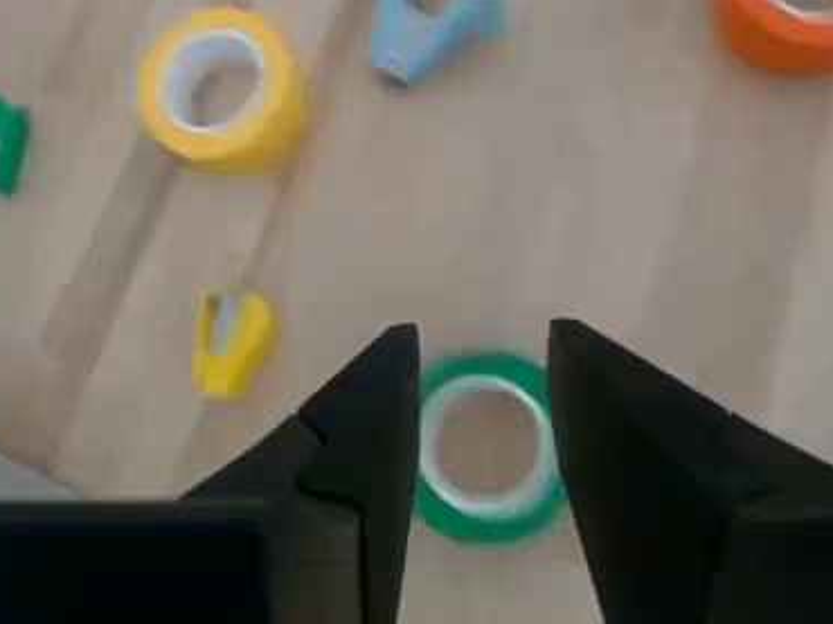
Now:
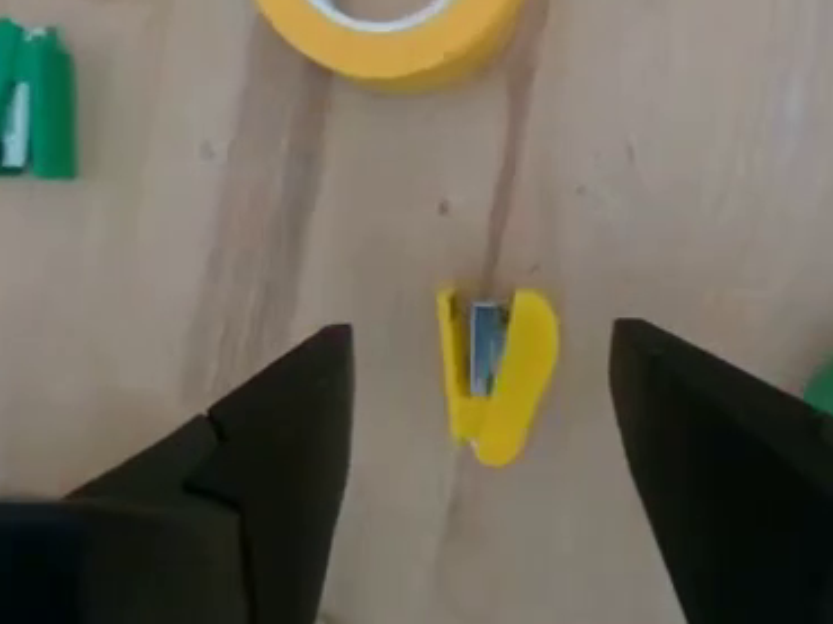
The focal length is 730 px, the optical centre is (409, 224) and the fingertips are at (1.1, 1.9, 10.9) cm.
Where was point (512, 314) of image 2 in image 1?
[243, 307]
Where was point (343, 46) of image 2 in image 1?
[180, 137]
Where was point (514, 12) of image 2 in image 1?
[280, 134]
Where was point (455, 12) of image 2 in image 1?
[240, 127]
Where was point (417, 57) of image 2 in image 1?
[215, 148]
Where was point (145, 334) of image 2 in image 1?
[28, 301]
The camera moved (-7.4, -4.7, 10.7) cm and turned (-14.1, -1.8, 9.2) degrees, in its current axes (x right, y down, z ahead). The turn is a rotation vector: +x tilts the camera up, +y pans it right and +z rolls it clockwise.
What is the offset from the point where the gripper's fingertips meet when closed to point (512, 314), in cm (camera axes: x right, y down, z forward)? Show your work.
Match in image 1: (243, 307)
Lens distortion: small
With the camera's turn undone = (243, 307) rotated by (14.1, 1.8, -9.2) degrees = (268, 151)
Disparity in x = 268 - 512 = -244 px
Pixels from centre = 268 - 409 = -141 px
Depth = (focal length * move right - pixels from centre * move ahead) / disparity = (730 * (-7.4) - (-141) * 10.7) / (-244) = (-5402 - (-1508.7)) / (-244) = -3893.3 / (-244) = 16.0 cm
Right of the camera = (x - centre x) * depth / focal length = (512 - 409) * 16.0 / 730 = 2.3 cm
Down from the camera = (y - centre y) * depth / focal length = (314 - 224) * 16.0 / 730 = 2.0 cm
Offset = (right, down, depth) - fingertips = (2.3, 2.0, 16.0) - (1.1, 1.9, 10.9) = (1.2, 0.1, 5.1) cm
Between the fingers? no
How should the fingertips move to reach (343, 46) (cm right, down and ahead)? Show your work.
Match in image 1: (180, 137)
Lens distortion: small
With the camera's turn undone = (180, 137) rotated by (14.1, 1.8, -9.2) degrees = (167, -13)
Disparity in x = 167 - 343 = -176 px
Pixels from centre = 167 - 409 = -242 px
Depth = (focal length * move right - pixels from centre * move ahead) / disparity = (730 * (-7.4) - (-242) * 10.7) / (-176) = (-5402 - (-2589.4)) / (-176) = -2812.6 / (-176) = 16.0 cm
Right of the camera = (x - centre x) * depth / focal length = (343 - 409) * 16.0 / 730 = -1.4 cm
Down from the camera = (y - centre y) * depth / focal length = (46 - 224) * 16.0 / 730 = -3.9 cm
Offset = (right, down, depth) - fingertips = (-1.4, -3.9, 16.0) - (1.1, 1.9, 10.9) = (-2.5, -5.8, 5.1) cm
Between the fingers? no
